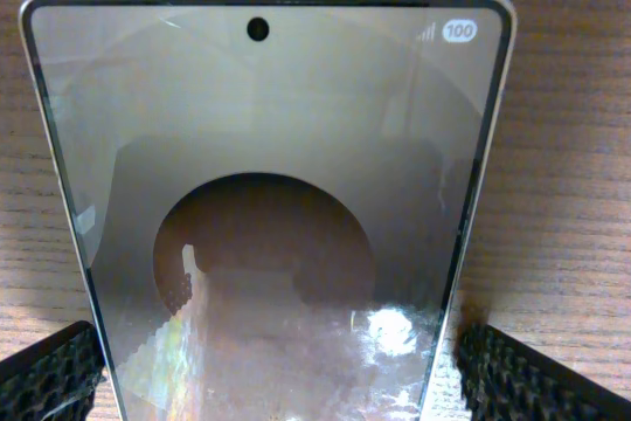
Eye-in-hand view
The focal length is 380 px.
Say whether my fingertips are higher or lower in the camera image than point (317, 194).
The fingertips are lower in the camera image.
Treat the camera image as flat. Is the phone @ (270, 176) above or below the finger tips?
The phone @ (270, 176) appears above the finger tips in the camera image.
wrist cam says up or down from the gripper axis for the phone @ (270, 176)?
It's up.
